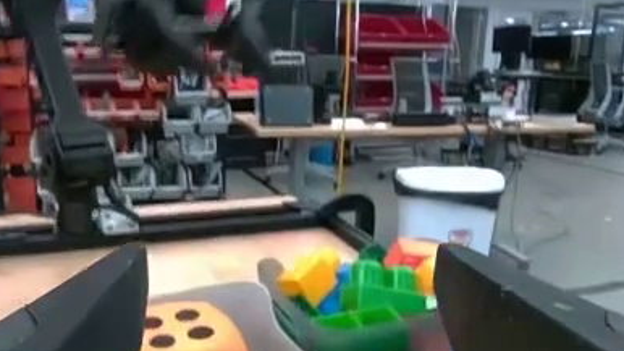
Operator: the depth at the spot at (316, 102)?
[a] 2.69 metres
[b] 4.22 metres
Robot: [a]
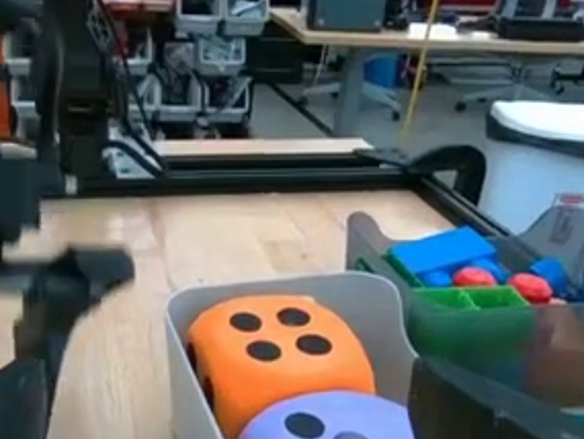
Operator: the depth at the spot at (560, 31)?
[a] 2.61 metres
[b] 1.21 metres
Robot: [a]
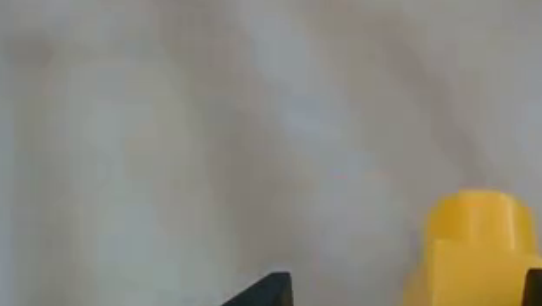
Operator: the depth at the spot at (247, 237)?
[a] 0.14 metres
[b] 0.07 metres
[c] 0.29 metres
Robot: [a]
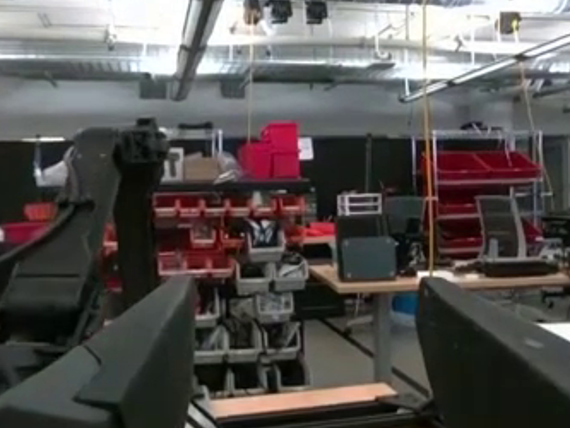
Operator: the depth at the spot at (374, 264)?
[a] 2.52 metres
[b] 1.23 metres
[c] 5.16 metres
Robot: [a]
